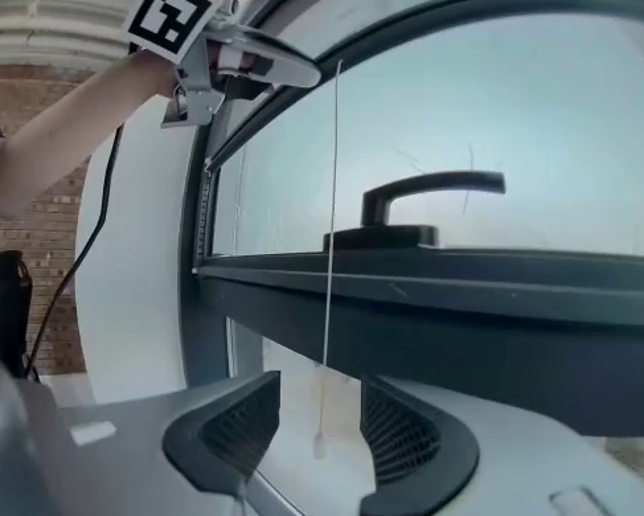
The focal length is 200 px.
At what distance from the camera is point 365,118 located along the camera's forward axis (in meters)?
0.235

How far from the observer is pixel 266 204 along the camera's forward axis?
377 mm

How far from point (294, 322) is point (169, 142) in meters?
0.540

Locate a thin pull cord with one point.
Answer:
(329,301)

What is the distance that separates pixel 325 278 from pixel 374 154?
167 millimetres

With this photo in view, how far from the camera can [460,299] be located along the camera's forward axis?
0.094m

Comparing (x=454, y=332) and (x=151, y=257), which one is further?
(x=151, y=257)

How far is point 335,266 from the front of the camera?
16.6 cm

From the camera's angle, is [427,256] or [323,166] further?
[323,166]

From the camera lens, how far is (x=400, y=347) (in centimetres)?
11.8

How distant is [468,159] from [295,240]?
9.78 inches

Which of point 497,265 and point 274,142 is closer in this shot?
point 497,265

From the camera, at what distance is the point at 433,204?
6.86 inches

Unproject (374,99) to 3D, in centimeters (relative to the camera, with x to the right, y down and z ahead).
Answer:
(6.9, -21.1, 22.6)

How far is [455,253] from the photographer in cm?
10.7

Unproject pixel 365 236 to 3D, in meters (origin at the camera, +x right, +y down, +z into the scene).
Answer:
(0.040, -0.020, 0.182)

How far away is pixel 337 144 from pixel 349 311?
23.3 centimetres

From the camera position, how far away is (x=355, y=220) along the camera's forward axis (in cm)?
23.8
